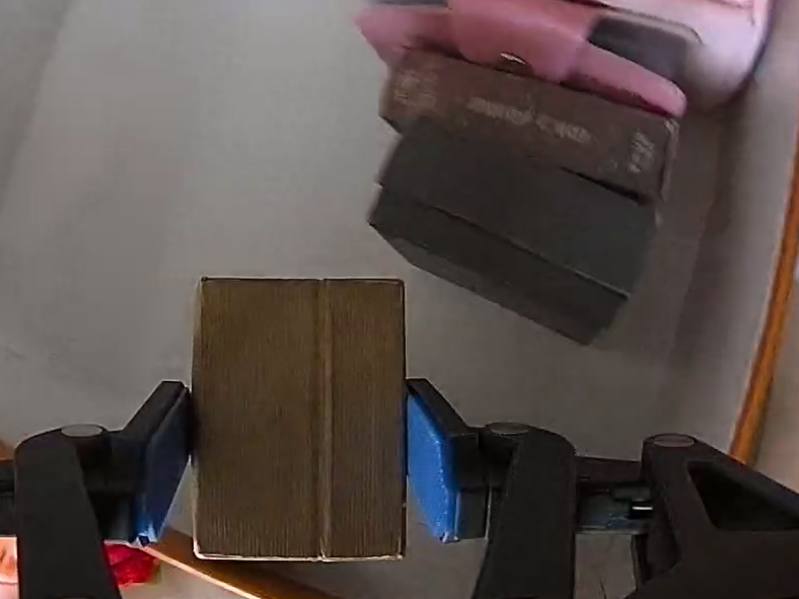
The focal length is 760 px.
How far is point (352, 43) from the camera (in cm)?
28.5
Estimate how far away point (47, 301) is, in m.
0.30
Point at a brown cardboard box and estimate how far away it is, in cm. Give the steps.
Pixel: (300, 414)
Endpoints: (299, 279), (299, 562)
Span in pixels = 562 - 279 = 283 px
Actual span ≈ 5.3 cm
Distance = focal length · actual span / span in pixels = 760 · 5.3 / 283 = 14.2 cm
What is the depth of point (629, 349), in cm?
23.1
